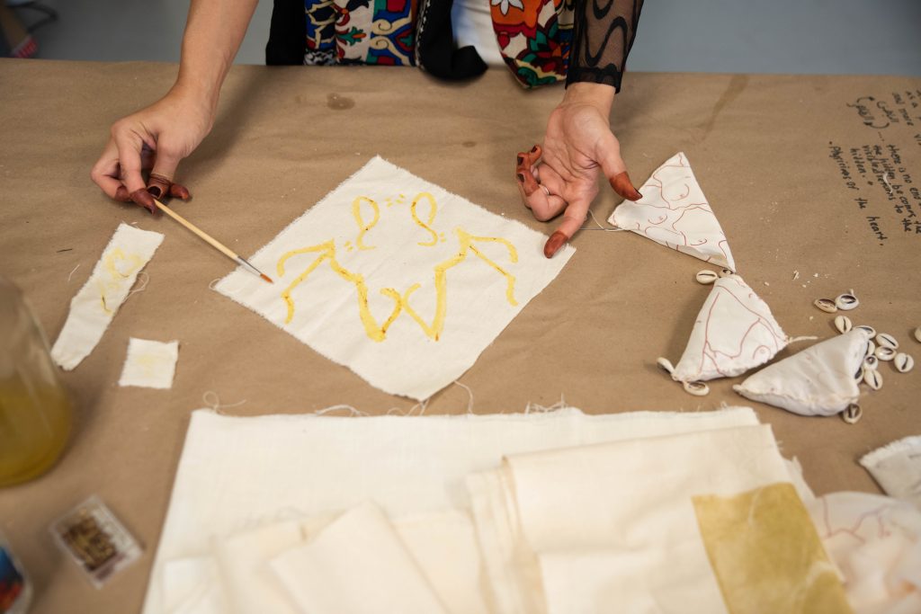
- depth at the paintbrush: 1.058m.
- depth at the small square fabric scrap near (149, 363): 0.970m.
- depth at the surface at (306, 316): 1.013m.
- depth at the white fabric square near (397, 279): 1.049m.
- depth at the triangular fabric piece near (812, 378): 0.967m.
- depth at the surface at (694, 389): 0.975m.
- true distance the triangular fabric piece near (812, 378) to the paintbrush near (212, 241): 0.594m.
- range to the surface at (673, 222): 1.113m.
